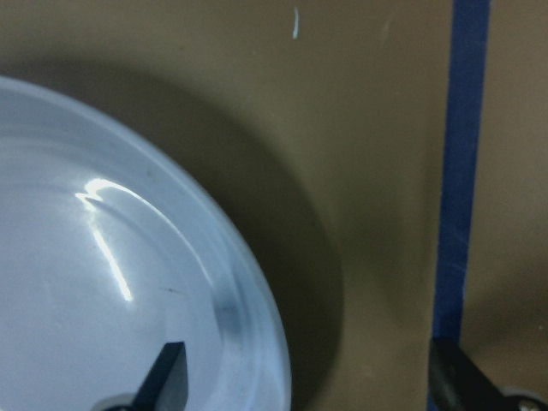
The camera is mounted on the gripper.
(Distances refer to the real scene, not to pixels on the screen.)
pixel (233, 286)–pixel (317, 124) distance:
6.5 cm
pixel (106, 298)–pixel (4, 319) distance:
5.2 cm
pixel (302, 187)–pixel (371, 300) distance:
4.9 cm
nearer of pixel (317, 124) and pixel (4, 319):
Pixel (317, 124)
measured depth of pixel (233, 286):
14.4 cm
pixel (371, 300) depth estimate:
14.3 cm
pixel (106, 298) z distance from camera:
15.8 cm
